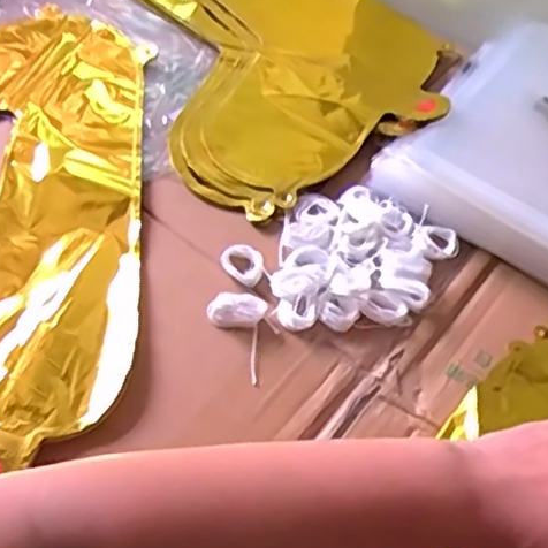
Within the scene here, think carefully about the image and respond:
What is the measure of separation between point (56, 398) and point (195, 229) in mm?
161

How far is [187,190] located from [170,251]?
0.06 meters

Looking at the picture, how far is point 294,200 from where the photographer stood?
54.9 cm

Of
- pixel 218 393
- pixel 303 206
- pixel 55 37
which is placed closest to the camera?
pixel 218 393

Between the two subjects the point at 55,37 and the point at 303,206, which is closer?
the point at 303,206

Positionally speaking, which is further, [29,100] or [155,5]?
[155,5]

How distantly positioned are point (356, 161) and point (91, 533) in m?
0.37

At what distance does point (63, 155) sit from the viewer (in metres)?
0.56

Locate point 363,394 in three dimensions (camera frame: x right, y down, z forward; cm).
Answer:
(5.2, 7.3, 47.1)

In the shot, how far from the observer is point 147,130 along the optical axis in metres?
0.58

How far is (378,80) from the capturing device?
63.4cm

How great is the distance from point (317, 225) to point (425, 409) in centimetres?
14.4

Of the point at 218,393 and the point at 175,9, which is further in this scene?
the point at 175,9

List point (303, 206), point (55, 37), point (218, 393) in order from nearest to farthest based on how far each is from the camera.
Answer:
1. point (218, 393)
2. point (303, 206)
3. point (55, 37)

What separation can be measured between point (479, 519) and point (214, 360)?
181 millimetres

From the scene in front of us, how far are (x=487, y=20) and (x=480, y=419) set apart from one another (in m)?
0.36

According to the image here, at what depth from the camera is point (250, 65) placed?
0.63 meters

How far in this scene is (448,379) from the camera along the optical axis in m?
0.48

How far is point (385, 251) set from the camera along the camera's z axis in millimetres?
519

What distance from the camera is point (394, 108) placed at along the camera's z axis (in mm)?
598

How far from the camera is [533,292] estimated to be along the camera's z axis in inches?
20.86

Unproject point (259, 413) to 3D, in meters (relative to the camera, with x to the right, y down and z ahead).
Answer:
(-0.010, 0.083, 0.456)

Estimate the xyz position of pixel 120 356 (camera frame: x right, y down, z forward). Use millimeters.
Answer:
(-93, 49, 449)
